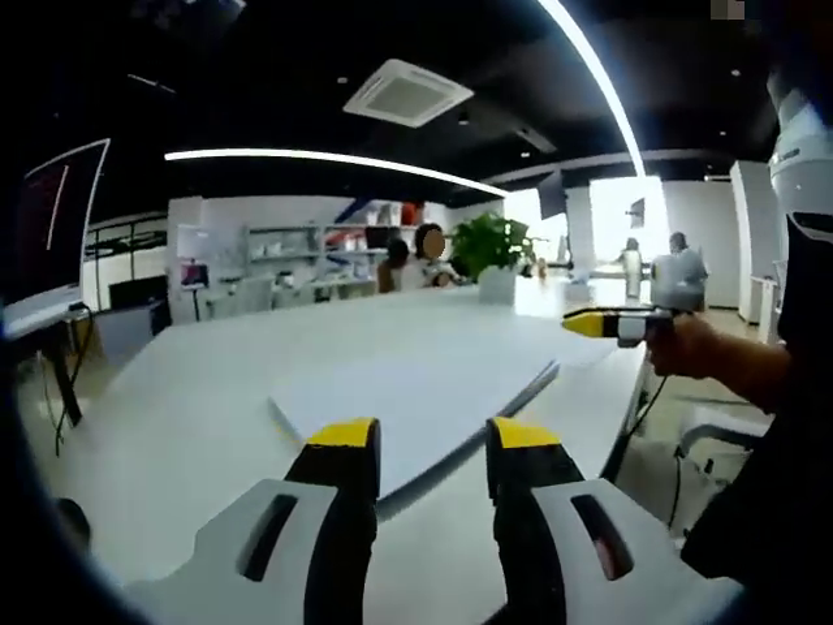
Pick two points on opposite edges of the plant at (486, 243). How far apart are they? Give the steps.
True span: about 27.0 cm
Edge pixels: (453, 253), (526, 233)
Span in the image = sqrt((526 - 453)^2 + (253 - 233)^2) = 76 px
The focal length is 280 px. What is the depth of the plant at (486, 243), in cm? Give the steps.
Distance from the camera = focal length * true span / span in the image = 280 * 27.0 / 76 = 99.5 cm
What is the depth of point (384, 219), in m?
5.70
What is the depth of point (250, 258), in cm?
415.2
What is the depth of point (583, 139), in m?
3.29
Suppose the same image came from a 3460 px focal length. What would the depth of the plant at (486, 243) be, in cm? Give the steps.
Distance from the camera = focal length * true span / span in the image = 3460 * 27.0 / 76 = 1229.2 cm
